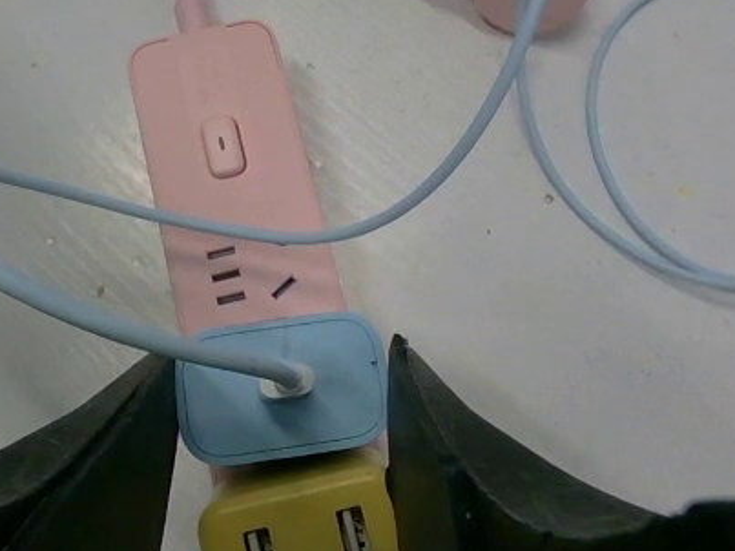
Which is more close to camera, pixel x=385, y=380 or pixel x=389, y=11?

Pixel x=385, y=380.

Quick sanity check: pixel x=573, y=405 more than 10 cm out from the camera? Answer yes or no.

Yes.

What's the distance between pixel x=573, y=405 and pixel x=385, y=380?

9.6 cm.

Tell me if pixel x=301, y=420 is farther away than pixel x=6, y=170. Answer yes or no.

No.

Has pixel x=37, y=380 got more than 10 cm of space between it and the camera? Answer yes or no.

Yes.

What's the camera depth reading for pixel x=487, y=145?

23.0 cm.

